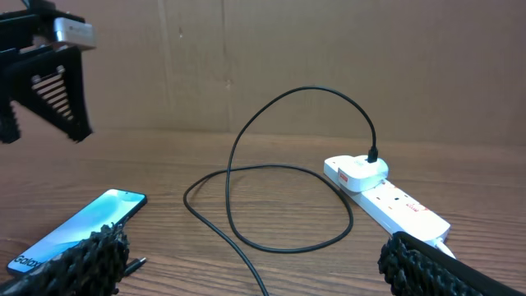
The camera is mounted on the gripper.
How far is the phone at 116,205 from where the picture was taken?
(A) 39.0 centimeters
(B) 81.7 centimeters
A

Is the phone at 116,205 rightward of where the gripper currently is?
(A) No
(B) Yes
A

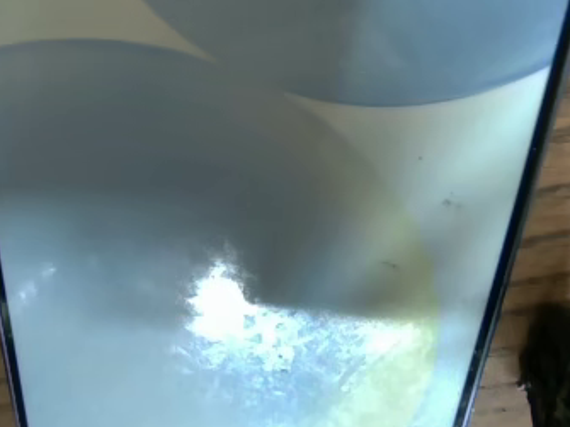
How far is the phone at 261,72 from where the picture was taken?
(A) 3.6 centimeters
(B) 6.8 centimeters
B

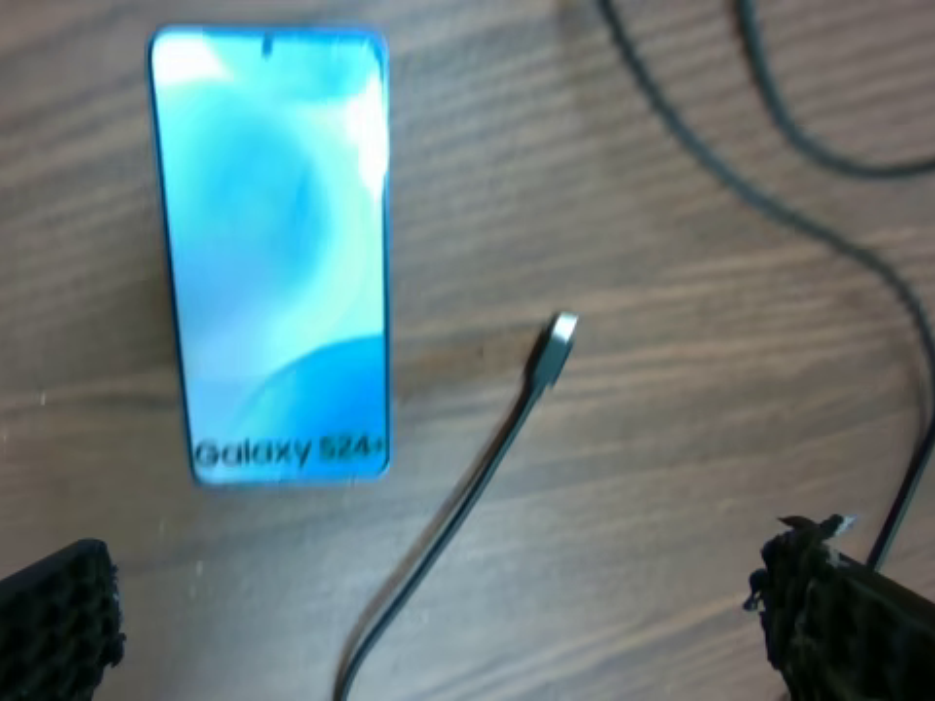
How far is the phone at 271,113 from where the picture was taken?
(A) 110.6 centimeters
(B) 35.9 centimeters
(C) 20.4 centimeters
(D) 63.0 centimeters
C

